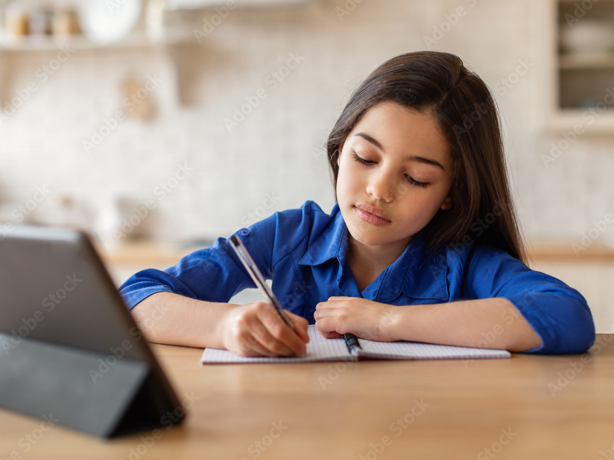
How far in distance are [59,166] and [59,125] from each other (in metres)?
0.22

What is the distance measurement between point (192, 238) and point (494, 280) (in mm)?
2273

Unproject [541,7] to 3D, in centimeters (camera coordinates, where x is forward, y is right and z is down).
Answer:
(284, 106, -100)

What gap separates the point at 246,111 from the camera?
3282mm

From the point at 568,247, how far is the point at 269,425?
2.49m

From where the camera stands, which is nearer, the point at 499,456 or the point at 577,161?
the point at 499,456

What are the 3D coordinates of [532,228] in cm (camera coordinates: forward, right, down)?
(318, 114, -1)

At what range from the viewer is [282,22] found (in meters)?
3.24

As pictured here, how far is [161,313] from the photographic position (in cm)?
102

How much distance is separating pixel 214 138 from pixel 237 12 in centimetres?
65

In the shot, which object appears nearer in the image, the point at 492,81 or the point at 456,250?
the point at 456,250

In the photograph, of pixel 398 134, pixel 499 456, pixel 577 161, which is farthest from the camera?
pixel 577 161

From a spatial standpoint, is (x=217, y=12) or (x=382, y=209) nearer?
(x=382, y=209)

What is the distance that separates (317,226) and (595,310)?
1.81 metres

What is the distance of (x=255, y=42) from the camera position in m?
3.26

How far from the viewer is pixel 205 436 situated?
57cm

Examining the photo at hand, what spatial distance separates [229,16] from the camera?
323 cm

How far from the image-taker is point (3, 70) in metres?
3.35

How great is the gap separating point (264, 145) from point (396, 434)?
2804 mm

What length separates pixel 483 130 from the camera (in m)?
1.23

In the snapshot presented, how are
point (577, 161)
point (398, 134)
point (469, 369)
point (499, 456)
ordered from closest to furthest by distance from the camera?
1. point (499, 456)
2. point (469, 369)
3. point (398, 134)
4. point (577, 161)

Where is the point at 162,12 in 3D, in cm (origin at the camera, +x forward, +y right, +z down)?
(310, -71, -108)

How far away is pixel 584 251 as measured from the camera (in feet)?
8.82
